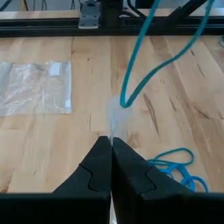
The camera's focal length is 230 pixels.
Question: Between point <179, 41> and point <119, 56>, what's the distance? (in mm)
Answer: ~159 mm.

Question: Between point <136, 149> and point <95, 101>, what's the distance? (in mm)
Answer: ~117 mm.

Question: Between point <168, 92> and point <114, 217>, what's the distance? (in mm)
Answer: ~246 mm.

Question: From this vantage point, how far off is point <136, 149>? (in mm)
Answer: ~324 mm.

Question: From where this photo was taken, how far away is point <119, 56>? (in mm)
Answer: ~502 mm.

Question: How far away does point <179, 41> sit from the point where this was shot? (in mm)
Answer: ~556 mm.

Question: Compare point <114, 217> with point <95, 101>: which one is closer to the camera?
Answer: Point <114, 217>.

